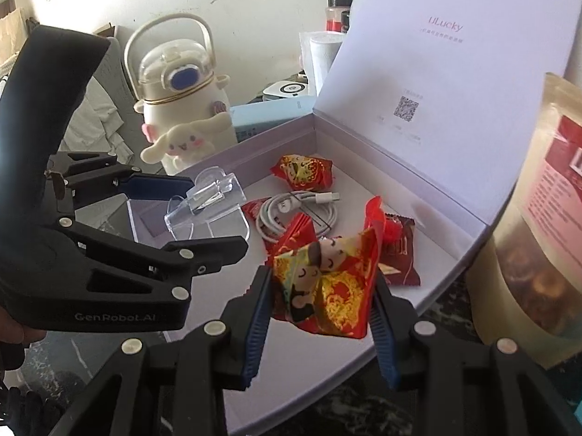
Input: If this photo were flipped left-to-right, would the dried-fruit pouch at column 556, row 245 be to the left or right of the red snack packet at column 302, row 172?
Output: left
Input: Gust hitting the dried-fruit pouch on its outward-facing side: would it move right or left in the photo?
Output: left
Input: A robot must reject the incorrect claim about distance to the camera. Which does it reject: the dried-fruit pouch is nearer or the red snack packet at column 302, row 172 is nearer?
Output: the red snack packet is nearer
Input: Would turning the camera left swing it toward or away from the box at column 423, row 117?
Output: away from
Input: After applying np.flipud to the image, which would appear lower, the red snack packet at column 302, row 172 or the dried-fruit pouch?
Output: the red snack packet
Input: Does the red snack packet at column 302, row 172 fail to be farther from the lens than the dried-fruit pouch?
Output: no
